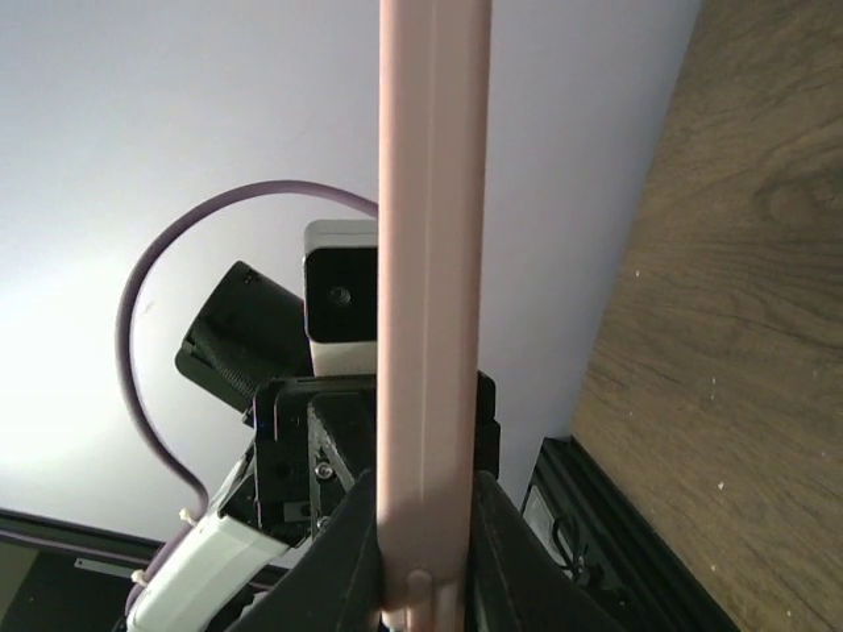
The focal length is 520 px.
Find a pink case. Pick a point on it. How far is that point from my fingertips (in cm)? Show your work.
Where the fingertips would meet: at (427, 501), depth: about 9.5 cm
Pink case: at (435, 40), depth: about 5.9 cm
Ahead = object depth - fingertip depth = 5.9 - 9.5 = -3.6 cm
Right of the fingertips: about 0.0 cm
Down from the fingertips: about -6.6 cm
Total distance = sqrt(ahead^2 + right^2 + down^2) = sqrt((-3.6)^2 + 0.0^2 + (-6.6)^2) = 7.5 cm
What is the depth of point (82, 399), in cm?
67.1
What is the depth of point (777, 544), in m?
0.303
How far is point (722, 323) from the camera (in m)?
0.400
